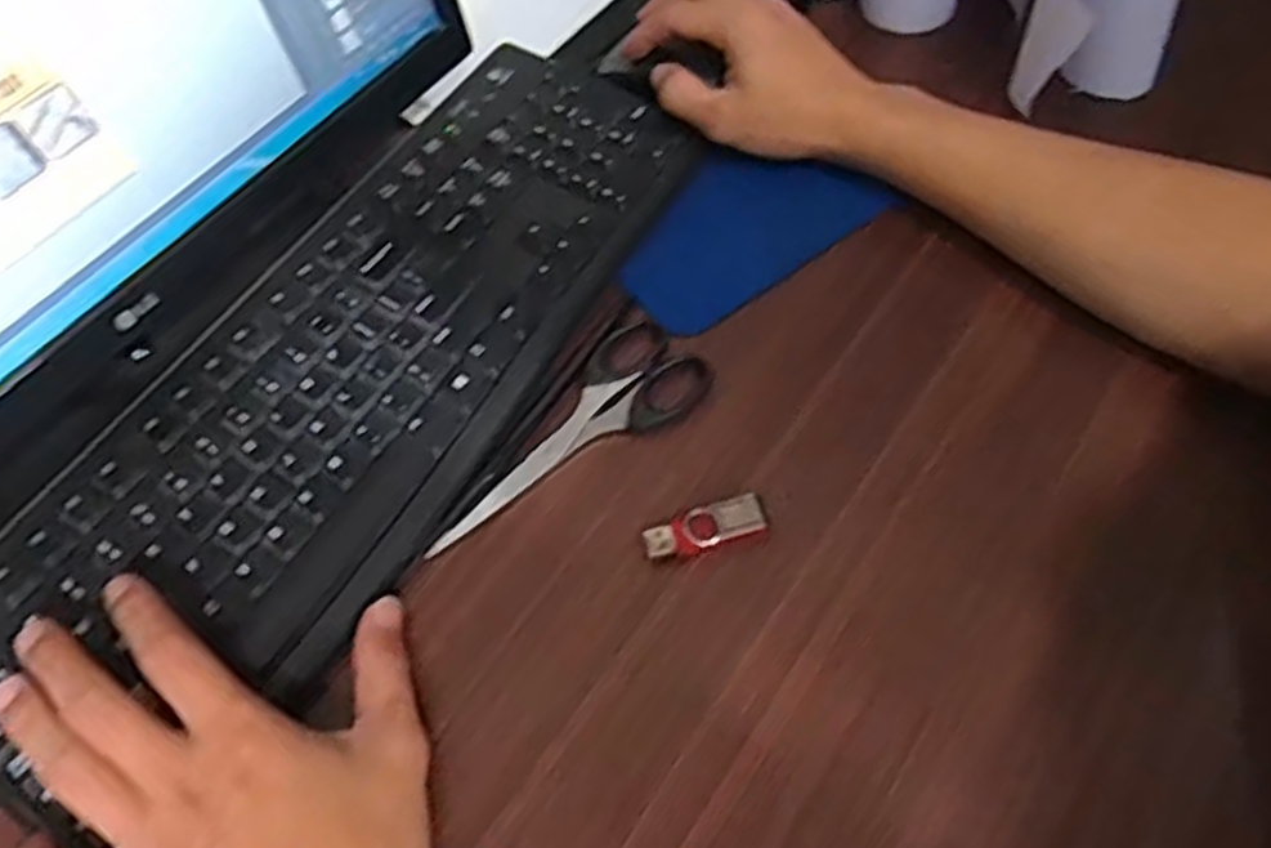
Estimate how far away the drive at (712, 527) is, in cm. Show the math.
Opposite edges: (645, 549), (764, 509)
Physical span ≈ 5.4 cm
Apparent span = √((764 − 645)² + (549 − 509)²) = 126 px
Focal length ≈ 980 px
Distance from the camera = focal length × physical span ÷ apparent span = 980 × 5.4 ÷ 126 = 42.0 cm
